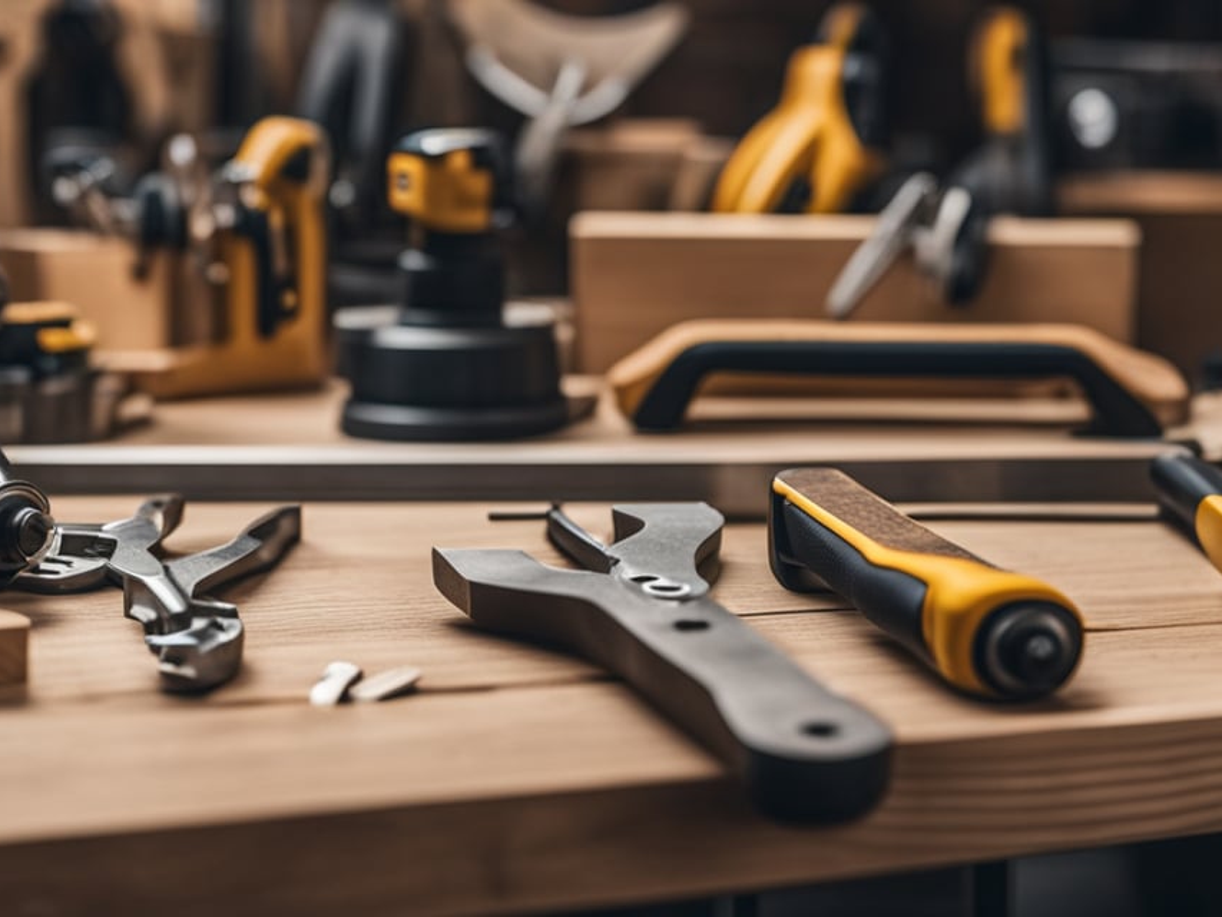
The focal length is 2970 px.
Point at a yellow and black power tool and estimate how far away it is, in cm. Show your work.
Pixel: (453, 311)
Edge pixels: (450, 128), (454, 439)
Apparent size = √((454 - 450)² + (439 - 128)²) = 311 px
Actual size ≈ 18.4 cm
Distance = focal length × actual size / apparent size = 2970 × 18.4 / 311 = 175.7 cm
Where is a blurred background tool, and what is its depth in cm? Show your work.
Pixel: (898, 354)
Edge pixels: (618, 364), (1176, 373)
Apparent size = √((1176 - 618)² + (373 - 364)²) = 558 px
Actual size ≈ 32.7 cm
Distance = focal length × actual size / apparent size = 2970 × 32.7 / 558 = 174.0 cm
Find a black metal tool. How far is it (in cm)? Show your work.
Pixel: (684, 654)
Edge pixels: (437, 548), (881, 790)
Apparent size = √((881 - 437)² + (790 - 548)²) = 506 px
Actual size ≈ 21.2 cm
Distance = focal length × actual size / apparent size = 2970 × 21.2 / 506 = 124.4 cm
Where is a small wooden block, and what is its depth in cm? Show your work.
Pixel: (811, 255)
Edge pixels: (573, 278), (1132, 274)
Apparent size = √((1132 - 573)² + (278 - 274)²) = 559 px
Actual size ≈ 36.6 cm
Distance = focal length × actual size / apparent size = 2970 × 36.6 / 559 = 194.5 cm
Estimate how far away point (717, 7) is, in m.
2.529
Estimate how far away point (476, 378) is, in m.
1.746
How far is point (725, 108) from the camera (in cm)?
254.2
